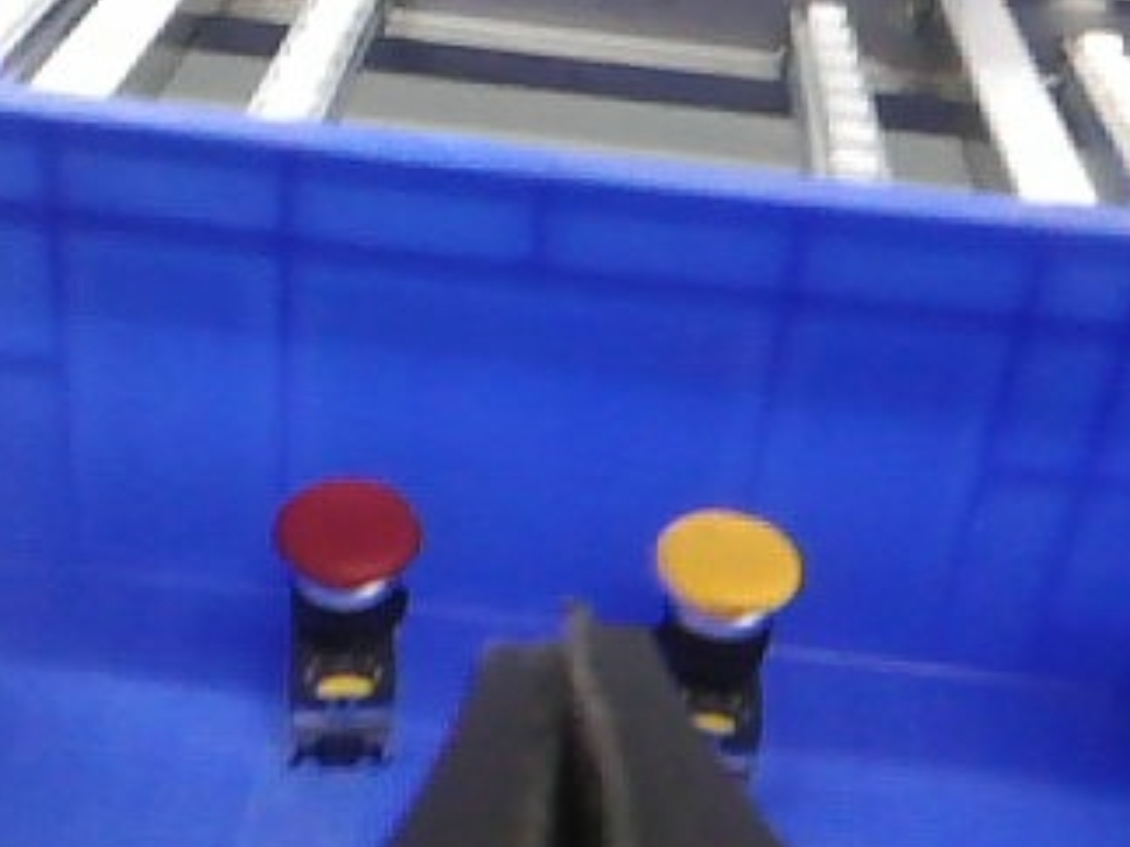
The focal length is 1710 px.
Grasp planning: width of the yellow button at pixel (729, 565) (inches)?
1.4
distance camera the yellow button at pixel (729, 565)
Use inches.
17.0
